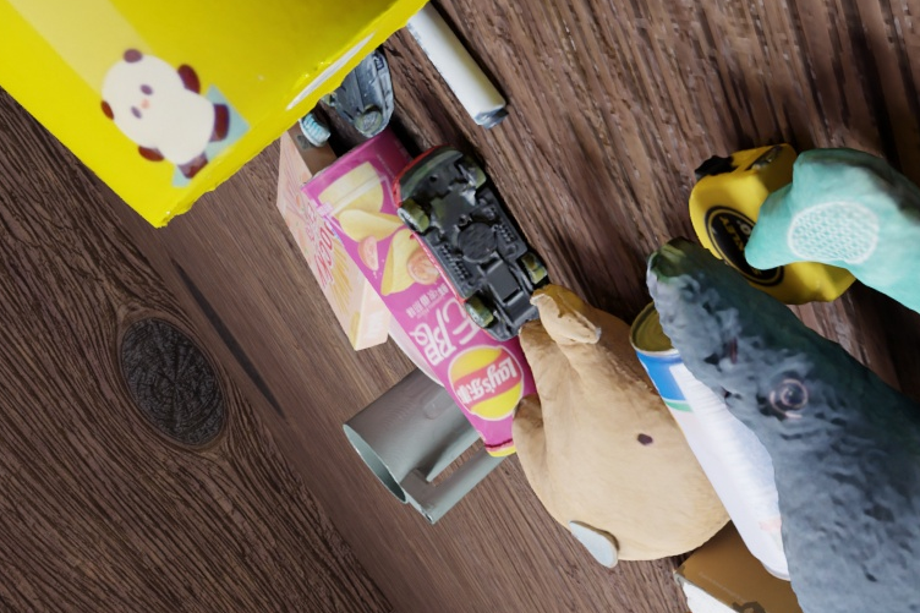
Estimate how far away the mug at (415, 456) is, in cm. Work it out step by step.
Edges: (377, 397), (465, 496)
Physical span across the view ≈ 10.9 cm
Span in pixels = √((465 - 377)² + (496 - 397)²) = 132 px
Focal length ≈ 1120 px
Depth = focal length × physical span / span in pixels = 1120 × 10.9 / 132 = 92.5 cm
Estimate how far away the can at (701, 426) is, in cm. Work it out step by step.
Edges: (639, 313), (789, 574)
Physical span across the view ≈ 13.1 cm
Span in pixels = √((789 - 639)² + (574 - 313)²) = 301 px
Depth = focal length × physical span / span in pixels = 1120 × 13.1 / 301 = 48.7 cm
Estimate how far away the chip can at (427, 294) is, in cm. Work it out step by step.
Edges: (326, 165), (513, 449)
Physical span across the view ≈ 21.3 cm
Span in pixels = √((513 - 326)² + (449 - 165)²) = 340 px
Depth = focal length × physical span / span in pixels = 1120 × 21.3 / 340 = 70.2 cm
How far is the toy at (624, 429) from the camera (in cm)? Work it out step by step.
Edges: (536, 292), (674, 557)
Physical span across the view ≈ 15.3 cm
Span in pixels = √((674 - 536)² + (557 - 292)²) = 299 px
Depth = focal length × physical span / span in pixels = 1120 × 15.3 / 299 = 57.3 cm
